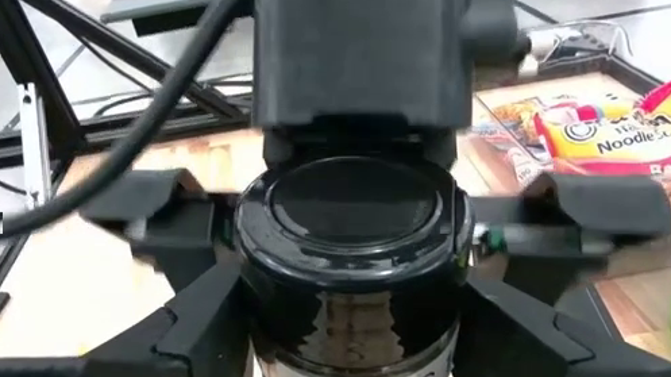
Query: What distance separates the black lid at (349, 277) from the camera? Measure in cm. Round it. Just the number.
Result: 7
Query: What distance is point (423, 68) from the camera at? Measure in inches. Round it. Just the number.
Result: 4
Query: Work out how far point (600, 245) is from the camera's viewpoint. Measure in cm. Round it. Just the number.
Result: 13
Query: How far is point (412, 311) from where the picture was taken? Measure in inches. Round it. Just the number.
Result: 3
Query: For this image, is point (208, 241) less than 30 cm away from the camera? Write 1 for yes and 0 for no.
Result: 1
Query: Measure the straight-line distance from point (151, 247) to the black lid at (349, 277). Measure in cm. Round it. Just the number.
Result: 8
